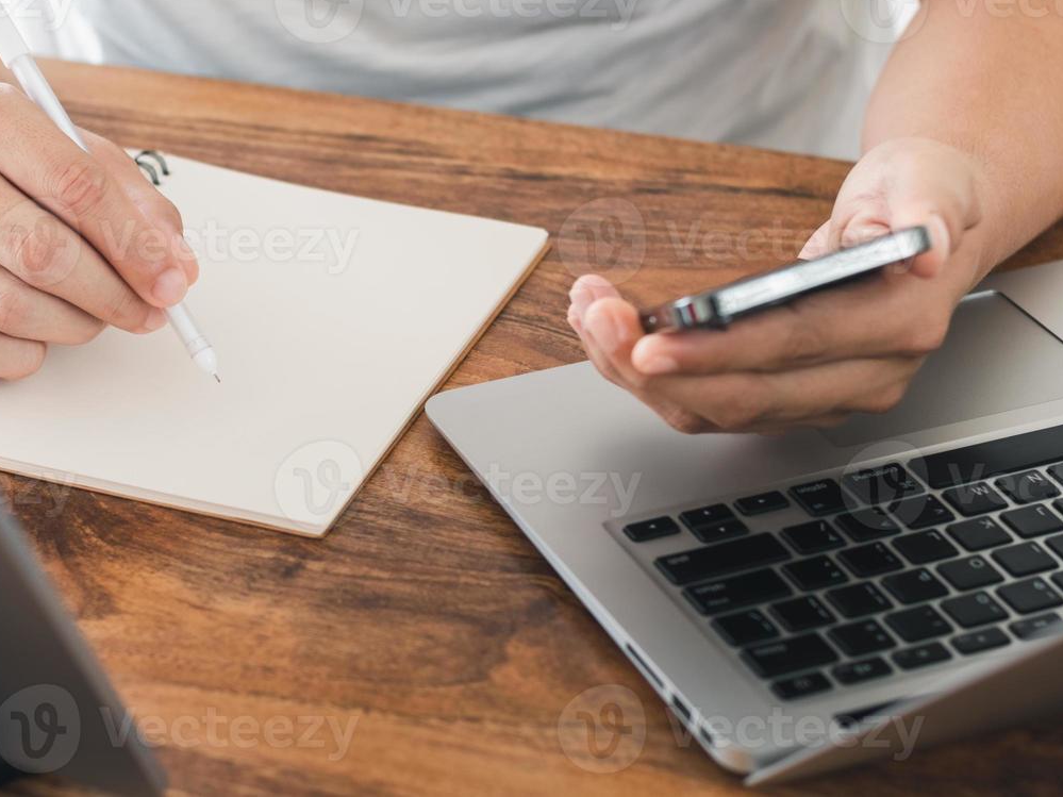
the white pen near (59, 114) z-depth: 26.2 in
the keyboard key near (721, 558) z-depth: 21.5 in
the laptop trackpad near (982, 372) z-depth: 24.6 in
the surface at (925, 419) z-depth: 23.7 in
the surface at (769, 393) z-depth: 22.0 in
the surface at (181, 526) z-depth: 23.4 in
